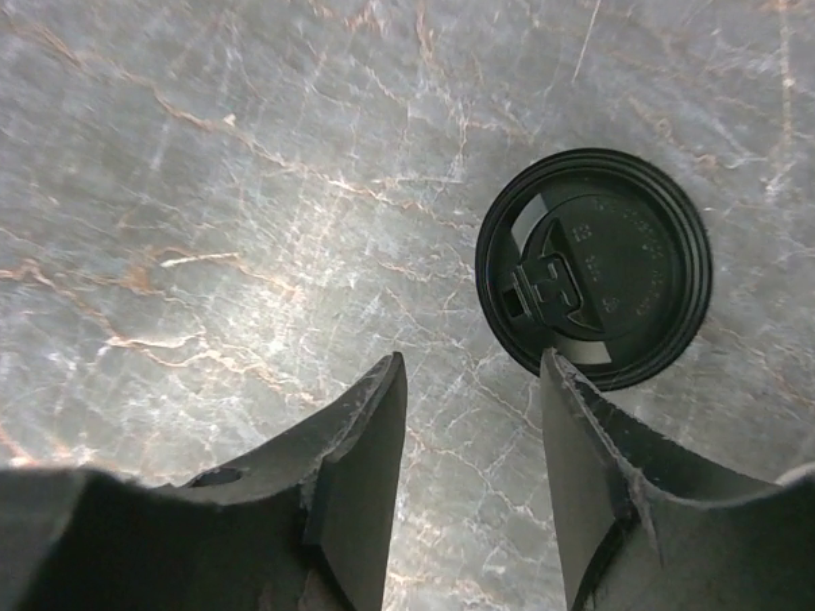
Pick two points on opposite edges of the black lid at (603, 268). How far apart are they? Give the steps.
Real span ≈ 9.2 cm
Opposite edges: (479, 239), (709, 294)
Span in the image = √((709 - 479)² + (294 - 239)²) = 236 px
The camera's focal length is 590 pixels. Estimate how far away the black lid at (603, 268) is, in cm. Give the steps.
Distance from the camera = focal length · real span / span in the image = 590 · 9.2 / 236 = 23.0 cm
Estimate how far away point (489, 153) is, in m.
0.241
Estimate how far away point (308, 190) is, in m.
0.242
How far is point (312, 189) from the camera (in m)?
0.242
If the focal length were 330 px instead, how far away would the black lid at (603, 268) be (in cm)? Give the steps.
Distance from the camera = focal length · real span / span in the image = 330 · 9.2 / 236 = 12.9 cm
